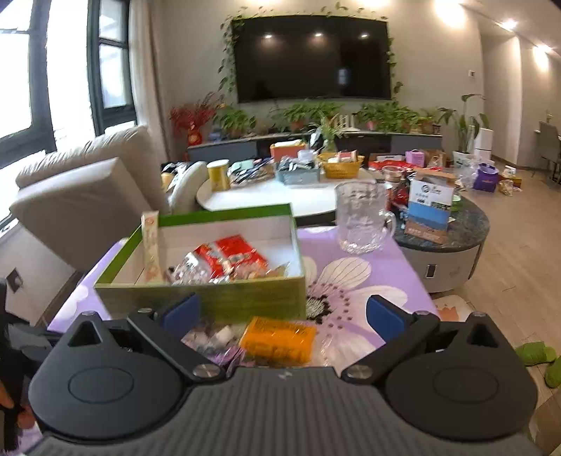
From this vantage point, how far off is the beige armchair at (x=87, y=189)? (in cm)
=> 52.5cm or so.
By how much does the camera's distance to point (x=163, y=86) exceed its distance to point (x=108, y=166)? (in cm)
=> It's 153.6cm deeper.
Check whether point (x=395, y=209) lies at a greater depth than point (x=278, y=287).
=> Yes.
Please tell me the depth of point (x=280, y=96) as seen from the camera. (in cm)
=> Approximately 230.6cm.
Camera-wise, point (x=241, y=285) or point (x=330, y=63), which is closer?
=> It looks like point (x=241, y=285) is nearer.
